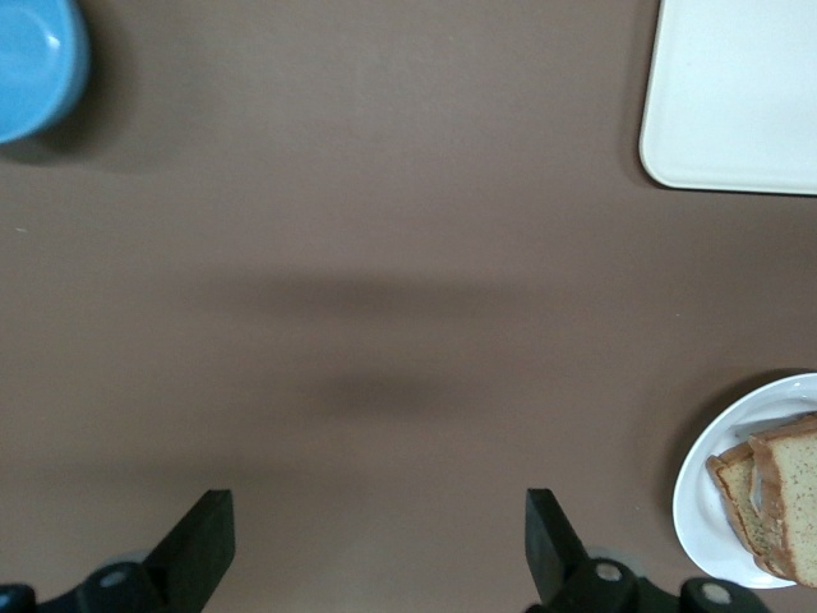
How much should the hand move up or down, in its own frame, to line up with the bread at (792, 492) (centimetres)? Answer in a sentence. Go 10.5 centimetres down.
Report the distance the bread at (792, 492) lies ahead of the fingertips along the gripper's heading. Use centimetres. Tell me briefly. The bread at (792, 492): 22.8 centimetres.
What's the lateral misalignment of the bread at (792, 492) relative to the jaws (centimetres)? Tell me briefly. 32.0 centimetres right, roughly.
